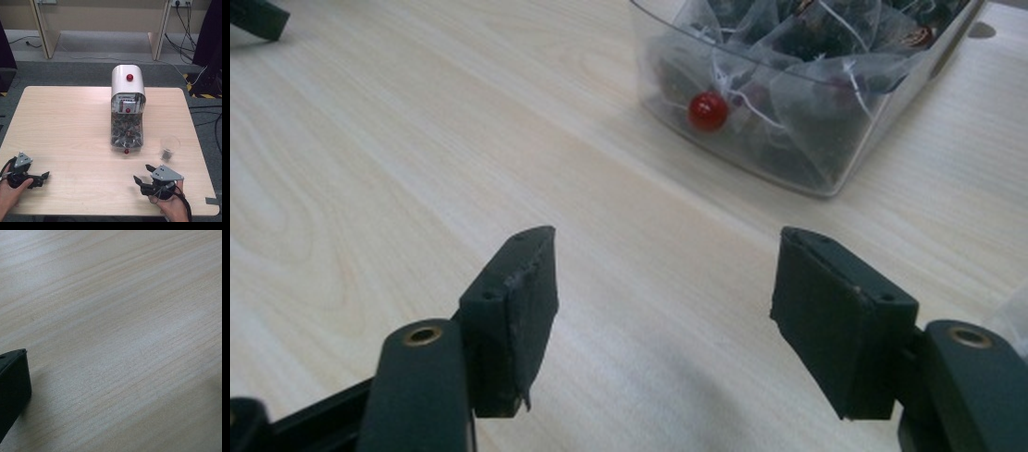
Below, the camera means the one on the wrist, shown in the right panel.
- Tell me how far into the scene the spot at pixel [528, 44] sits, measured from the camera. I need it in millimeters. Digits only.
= 283
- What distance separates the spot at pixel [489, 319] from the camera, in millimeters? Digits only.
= 67
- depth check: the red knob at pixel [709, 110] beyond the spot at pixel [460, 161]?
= no
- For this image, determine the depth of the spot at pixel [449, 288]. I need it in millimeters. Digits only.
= 150
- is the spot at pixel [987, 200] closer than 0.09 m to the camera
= no
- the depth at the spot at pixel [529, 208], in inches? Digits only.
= 7.1
